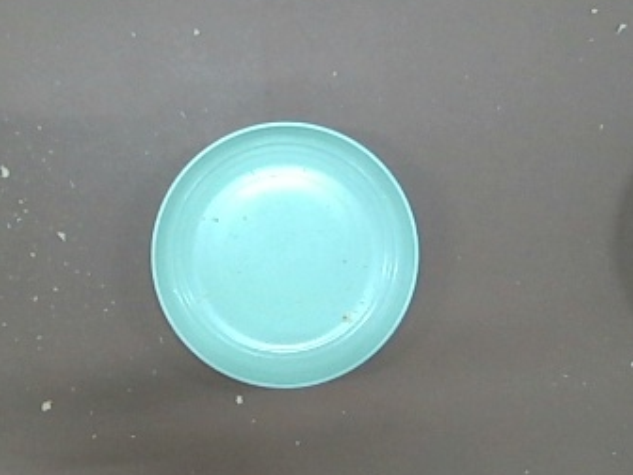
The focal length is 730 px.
**Estimate the real-world distance between the spot at pixel <298, 334> and the spot at pixel <253, 163>. A rough figure will do. Reply in plain English.**
It's about 14 cm.

**depth from camera for the spot at pixel <598, 255>
A rough figure will do. Reply in plain English.**
Estimated at 59 cm.

**The spot at pixel <32, 325> to the spot at pixel <539, 409>, how far? A rough figure will do. Reply in plain English.**
Estimated: 40 cm.

**How much distance lies between the spot at pixel <238, 385> and the spot at pixel <407, 83>, point to point? A rough figure will do. Reply in plain English.**
Somewhere around 27 cm.

**Estimate the camera's range to the spot at pixel <253, 163>. A rough figure will do. Reply in plain English.**
Looks like 55 cm.

